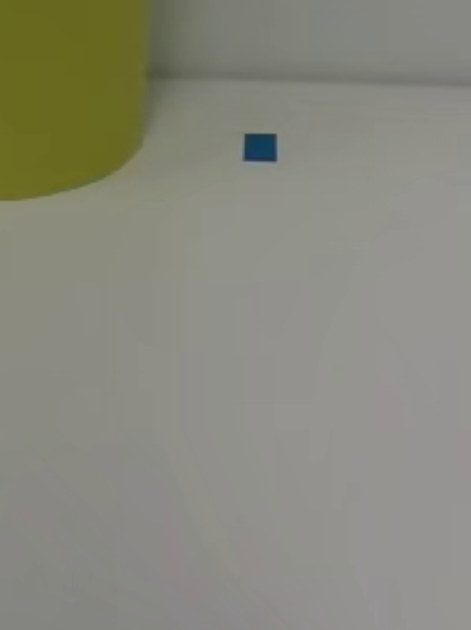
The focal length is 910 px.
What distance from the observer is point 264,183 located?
50.5cm

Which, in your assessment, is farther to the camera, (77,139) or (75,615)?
(77,139)

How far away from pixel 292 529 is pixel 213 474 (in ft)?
0.12

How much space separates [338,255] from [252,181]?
84mm

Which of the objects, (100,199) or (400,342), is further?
(100,199)

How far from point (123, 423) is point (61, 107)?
192 mm

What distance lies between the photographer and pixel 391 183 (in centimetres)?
51.1

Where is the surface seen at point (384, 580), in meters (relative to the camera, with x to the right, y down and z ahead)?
(0.047, 0.084, 0.280)

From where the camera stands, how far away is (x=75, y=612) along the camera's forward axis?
26.6 centimetres

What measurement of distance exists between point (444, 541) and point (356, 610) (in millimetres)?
44

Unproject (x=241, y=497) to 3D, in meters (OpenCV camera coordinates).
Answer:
(0.002, 0.063, 0.309)

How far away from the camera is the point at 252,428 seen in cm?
33.9

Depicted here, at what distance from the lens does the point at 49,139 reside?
18.45 inches

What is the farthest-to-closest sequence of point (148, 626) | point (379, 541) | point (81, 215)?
point (81, 215) → point (379, 541) → point (148, 626)

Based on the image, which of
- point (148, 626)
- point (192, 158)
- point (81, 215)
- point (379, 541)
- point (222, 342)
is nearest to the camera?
point (148, 626)

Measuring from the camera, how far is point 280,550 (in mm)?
289

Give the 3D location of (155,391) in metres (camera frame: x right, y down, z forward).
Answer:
(-0.031, 0.030, 0.355)

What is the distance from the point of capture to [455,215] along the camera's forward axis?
1.586 feet

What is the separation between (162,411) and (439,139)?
302 millimetres

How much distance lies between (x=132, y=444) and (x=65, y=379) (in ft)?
0.15

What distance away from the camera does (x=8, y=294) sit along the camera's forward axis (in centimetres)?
40.7

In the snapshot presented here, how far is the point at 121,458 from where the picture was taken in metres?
0.32

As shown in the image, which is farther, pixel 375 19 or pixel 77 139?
pixel 375 19
